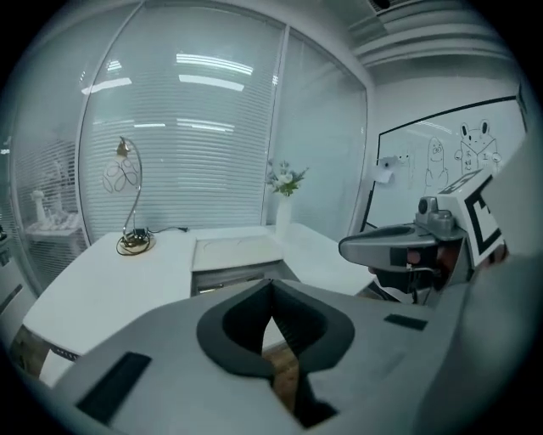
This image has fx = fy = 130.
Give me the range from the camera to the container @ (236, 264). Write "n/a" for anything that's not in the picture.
29.6 cm
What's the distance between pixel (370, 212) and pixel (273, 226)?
97.4 cm
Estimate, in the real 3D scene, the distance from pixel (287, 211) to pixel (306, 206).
39.1 cm
